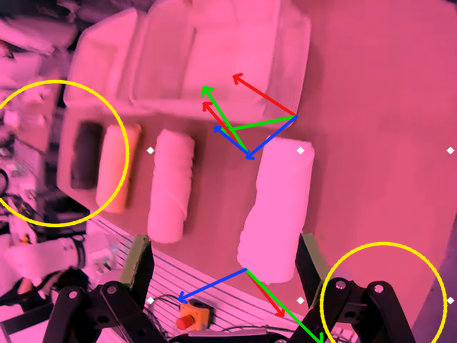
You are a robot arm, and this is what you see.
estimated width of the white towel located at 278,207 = 8cm.
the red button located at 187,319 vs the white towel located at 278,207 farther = The red button.
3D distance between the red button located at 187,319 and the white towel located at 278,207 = 47cm.
